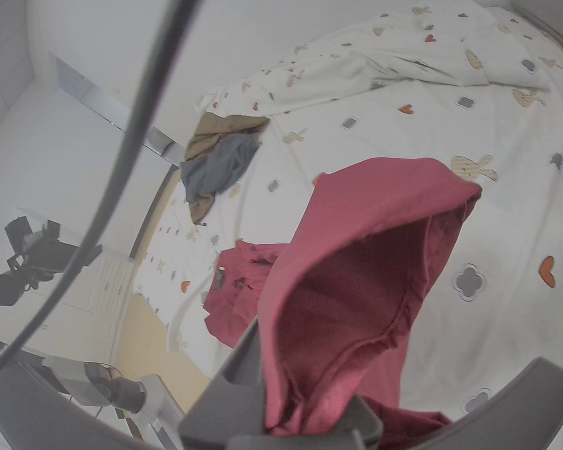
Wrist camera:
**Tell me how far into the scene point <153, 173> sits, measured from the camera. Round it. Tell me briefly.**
The picture puts point <153, 173> at a depth of 278 cm.

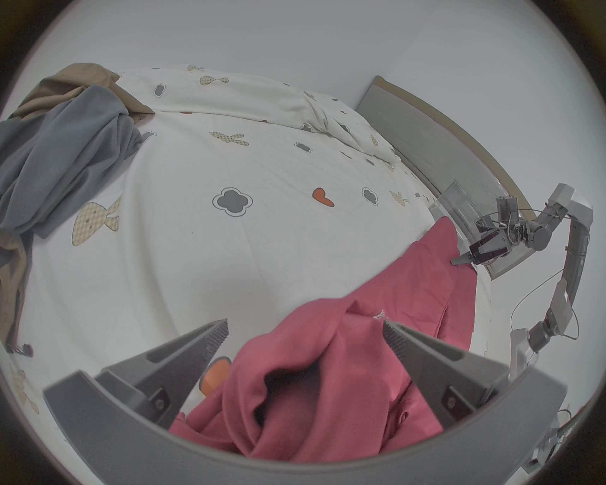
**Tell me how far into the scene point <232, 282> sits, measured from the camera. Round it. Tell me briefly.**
The picture puts point <232, 282> at a depth of 14 cm.

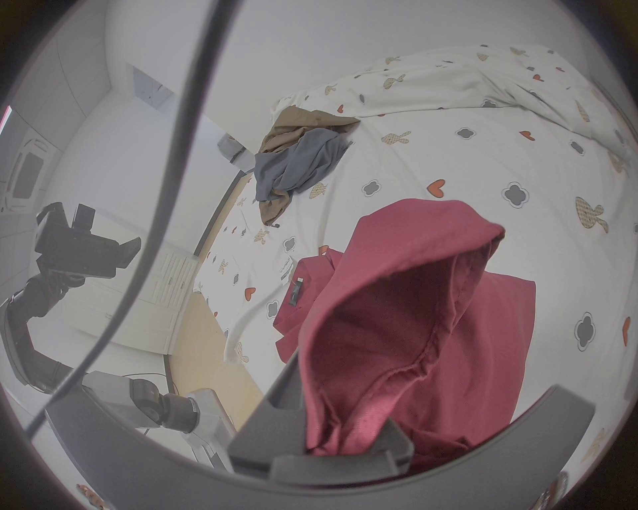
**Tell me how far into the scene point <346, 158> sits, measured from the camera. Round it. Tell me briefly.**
The picture puts point <346, 158> at a depth of 46 cm.

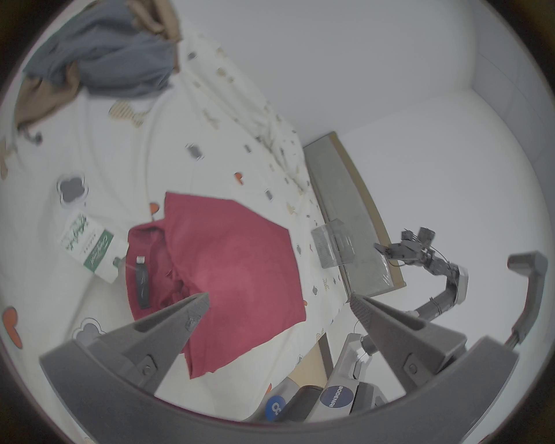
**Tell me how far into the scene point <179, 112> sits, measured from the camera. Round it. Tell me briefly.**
The picture puts point <179, 112> at a depth of 27 cm.

